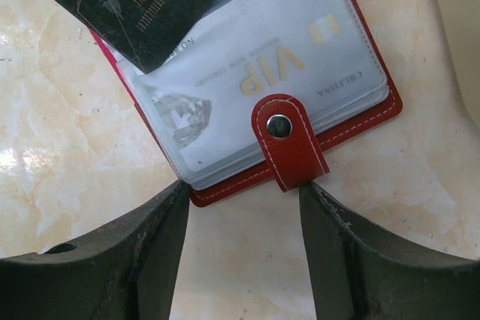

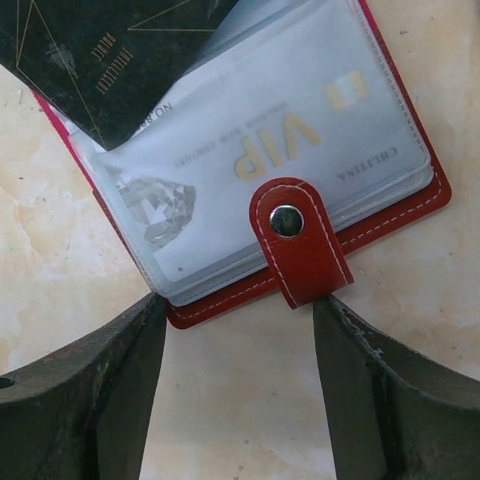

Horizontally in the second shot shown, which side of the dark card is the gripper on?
right
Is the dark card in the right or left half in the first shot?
left
